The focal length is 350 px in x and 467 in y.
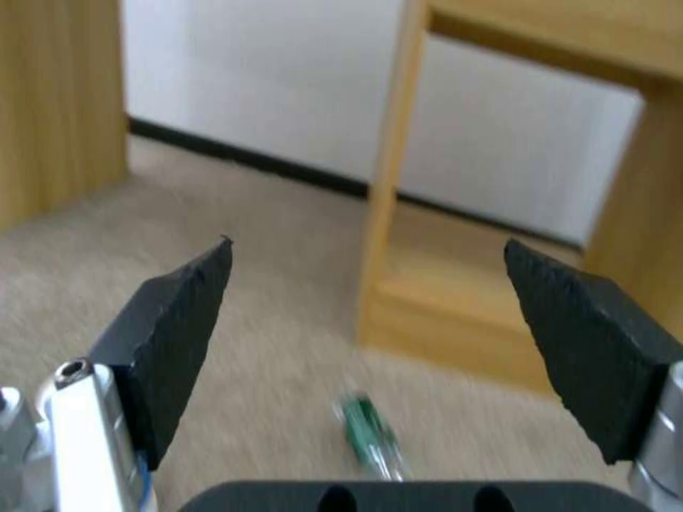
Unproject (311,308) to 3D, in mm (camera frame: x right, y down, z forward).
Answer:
(-61, 76, 654)

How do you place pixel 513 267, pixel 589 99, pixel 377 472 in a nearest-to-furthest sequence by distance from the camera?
pixel 513 267 < pixel 377 472 < pixel 589 99

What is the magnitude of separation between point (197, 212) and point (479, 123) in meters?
0.847

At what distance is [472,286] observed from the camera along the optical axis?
63.9 centimetres

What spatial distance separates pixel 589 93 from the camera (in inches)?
40.33

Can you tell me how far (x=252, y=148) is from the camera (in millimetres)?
1149

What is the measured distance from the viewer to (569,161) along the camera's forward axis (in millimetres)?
1082

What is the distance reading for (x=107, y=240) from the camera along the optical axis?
681 mm

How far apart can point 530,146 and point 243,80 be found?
92.0 cm

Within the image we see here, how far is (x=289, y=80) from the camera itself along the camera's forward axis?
108.4cm

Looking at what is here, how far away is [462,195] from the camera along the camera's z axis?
114.1cm

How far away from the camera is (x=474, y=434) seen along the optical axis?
505 mm

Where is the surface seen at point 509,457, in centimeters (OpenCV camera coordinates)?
(23.4, 21.5, 48.4)

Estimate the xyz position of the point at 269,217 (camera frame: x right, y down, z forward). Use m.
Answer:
(-0.196, -0.074, 0.909)

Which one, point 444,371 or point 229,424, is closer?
point 229,424

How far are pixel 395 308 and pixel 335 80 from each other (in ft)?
2.297

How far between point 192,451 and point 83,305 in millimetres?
293

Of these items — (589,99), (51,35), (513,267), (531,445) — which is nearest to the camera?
(513,267)

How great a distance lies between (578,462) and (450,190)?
0.746m

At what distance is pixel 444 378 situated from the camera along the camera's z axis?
58.3cm

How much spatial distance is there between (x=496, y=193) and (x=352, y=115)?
0.510 meters

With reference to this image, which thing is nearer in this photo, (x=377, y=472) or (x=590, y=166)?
(x=377, y=472)

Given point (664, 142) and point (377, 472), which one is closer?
point (377, 472)
